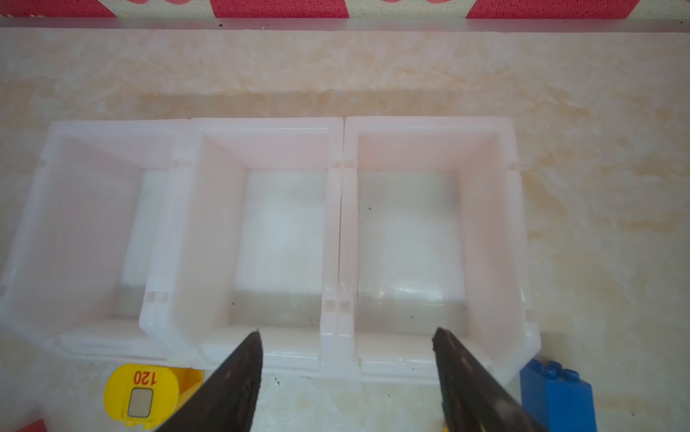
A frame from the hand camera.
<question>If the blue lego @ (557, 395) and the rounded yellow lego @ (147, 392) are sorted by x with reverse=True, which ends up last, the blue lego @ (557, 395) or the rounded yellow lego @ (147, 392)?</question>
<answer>the rounded yellow lego</answer>
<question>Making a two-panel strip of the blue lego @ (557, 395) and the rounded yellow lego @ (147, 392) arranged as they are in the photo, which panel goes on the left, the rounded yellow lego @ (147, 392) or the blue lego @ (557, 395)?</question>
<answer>the rounded yellow lego</answer>
